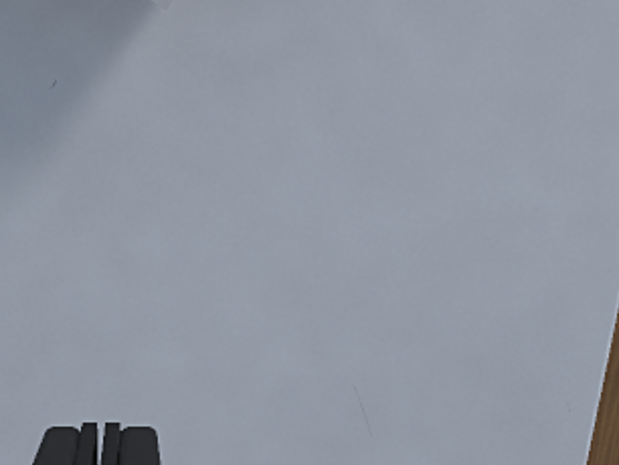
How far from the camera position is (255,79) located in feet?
0.685

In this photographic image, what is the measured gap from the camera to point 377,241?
0.226 m

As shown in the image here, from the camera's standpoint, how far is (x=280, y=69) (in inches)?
8.23

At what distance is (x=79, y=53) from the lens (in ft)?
0.657
